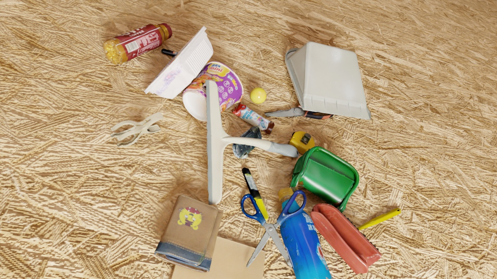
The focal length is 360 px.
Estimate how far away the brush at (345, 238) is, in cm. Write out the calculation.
Edge pixels: (314, 206), (371, 264)
Actual size across the line of sight ≈ 15.5 cm
Size in pixels = sqrt((371 - 314)^2 + (264 - 206)^2) = 81 px
Depth = focal length * actual size / size in pixels = 360 * 15.5 / 81 = 68.9 cm
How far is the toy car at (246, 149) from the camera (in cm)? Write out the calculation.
Edge pixels: (259, 129), (235, 156)
Actual size across the line of sight ≈ 7.8 cm
Size in pixels = sqrt((259 - 235)^2 + (156 - 129)^2) = 36 px
Depth = focal length * actual size / size in pixels = 360 * 7.8 / 36 = 78.0 cm
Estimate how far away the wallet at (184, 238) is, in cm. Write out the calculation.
Edge pixels: (203, 202), (179, 265)
Actual size across the line of sight ≈ 11.1 cm
Size in pixels = sqrt((203 - 179)^2 + (265 - 202)^2) = 67 px
Depth = focal length * actual size / size in pixels = 360 * 11.1 / 67 = 59.6 cm
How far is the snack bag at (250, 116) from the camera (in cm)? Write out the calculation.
Edge pixels: (235, 107), (272, 130)
Actual size across the line of sight ≈ 10.1 cm
Size in pixels = sqrt((272 - 235)^2 + (130 - 107)^2) = 44 px
Depth = focal length * actual size / size in pixels = 360 * 10.1 / 44 = 82.6 cm
